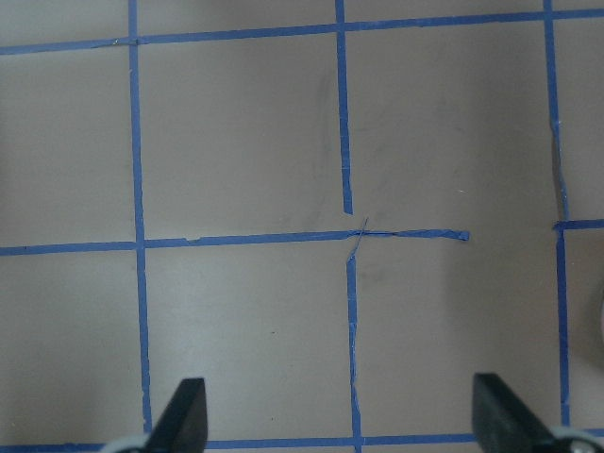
The depth of the point at [248, 392] is 51.3 centimeters.
As far as I can tell, the point at [224, 191] is 50.9 centimeters from the camera.
Between the point at [127, 208] and the point at [224, 191], the distance is 11.5 centimeters.
The picture puts the point at [215, 201] at a depth of 51.0 centimeters.
The point at [127, 208] has a depth from the camera of 51.3 centimeters.
